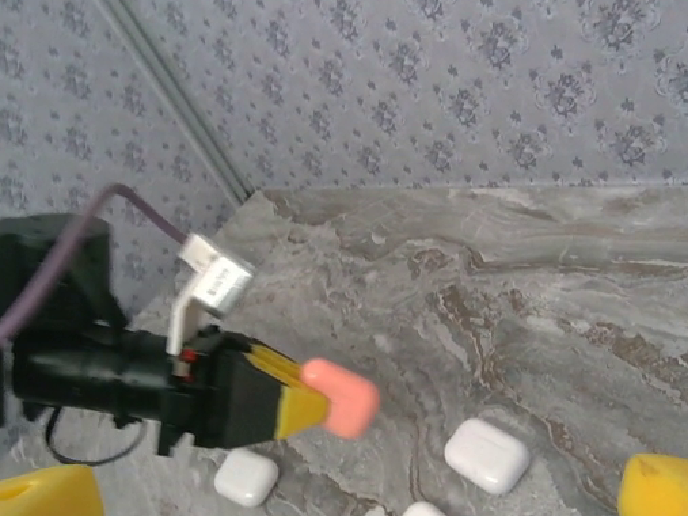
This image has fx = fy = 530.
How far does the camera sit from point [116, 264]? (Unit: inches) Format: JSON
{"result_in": 33.1}

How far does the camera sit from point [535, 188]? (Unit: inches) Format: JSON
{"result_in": 24.4}

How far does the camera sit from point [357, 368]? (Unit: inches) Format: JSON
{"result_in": 20.7}

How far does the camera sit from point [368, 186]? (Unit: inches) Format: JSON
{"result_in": 32.0}

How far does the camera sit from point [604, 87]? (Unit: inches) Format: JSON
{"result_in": 20.6}

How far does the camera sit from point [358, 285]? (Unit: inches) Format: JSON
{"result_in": 24.6}

